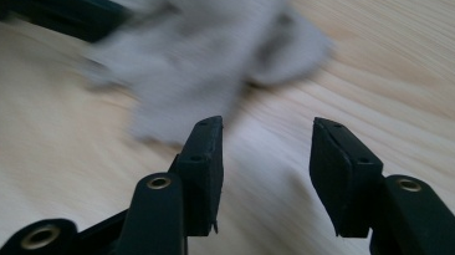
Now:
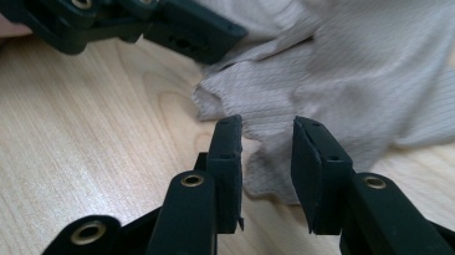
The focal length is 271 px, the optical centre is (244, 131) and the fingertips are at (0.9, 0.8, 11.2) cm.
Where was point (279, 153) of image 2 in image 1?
[159, 103]
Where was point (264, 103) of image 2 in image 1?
[148, 68]
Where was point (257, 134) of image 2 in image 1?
[140, 92]
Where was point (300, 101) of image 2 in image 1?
[179, 61]
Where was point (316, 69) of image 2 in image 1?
[188, 31]
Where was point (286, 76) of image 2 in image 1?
[163, 42]
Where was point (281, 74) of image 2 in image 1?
[159, 40]
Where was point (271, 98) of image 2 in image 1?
[154, 63]
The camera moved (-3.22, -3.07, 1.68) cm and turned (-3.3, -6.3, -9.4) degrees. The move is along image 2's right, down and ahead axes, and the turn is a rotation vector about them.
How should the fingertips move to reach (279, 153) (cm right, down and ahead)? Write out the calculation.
Same point in image 1: (159, 103)
Lens distortion: small
Without the rotation = (159, 103) rotated by (3.3, 6.3, 9.4) degrees = (197, 77)
Shift in x = 197 - 279 = -82 px
Pixels from centre = 197 - 244 = -47 px
Depth = (focal length * move right - pixels from centre * move ahead) / shift = (271 * (-3.22) - (-47) * 1.68) / (-82) = (-872.62 - (-78.96)) / (-82) = -793.66 / (-82) = 9.7 cm
Right of the camera = (x - centre x) * depth / focal length = (279 - 244) * 9.7 / 271 = 1.3 cm
Down from the camera = (y - centre y) * depth / focal length = (153 - 131) * 9.7 / 271 = 0.8 cm
From the fingertips = (right, down, depth) - fingertips = (1.3, 0.8, 9.7) - (0.9, 0.8, 11.2) = (0.4, 0.0, -1.5) cm
Is that point where the fingertips would close? yes
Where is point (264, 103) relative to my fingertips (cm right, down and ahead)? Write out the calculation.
Same point in image 1: (148, 68)
Lens distortion: small
Without the rotation = (148, 68) rotated by (3.3, 6.3, 9.4) degrees = (192, 41)
Shift in x = 192 - 264 = -72 px
Pixels from centre = 192 - 244 = -52 px
Depth = (focal length * move right - pixels from centre * move ahead) / shift = (271 * (-3.22) - (-52) * 1.68) / (-72) = (-872.62 - (-87.36)) / (-72) = -785.26 / (-72) = 10.9 cm
Right of the camera = (x - centre x) * depth / focal length = (264 - 244) * 10.9 / 271 = 0.8 cm
Down from the camera = (y - centre y) * depth / focal length = (103 - 131) * 10.9 / 271 = -1.1 cm
From the fingertips = (right, down, depth) - fingertips = (0.8, -1.1, 10.9) - (0.9, 0.8, 11.2) = (-0.1, -1.9, -0.3) cm
Is that point where the fingertips would close? no
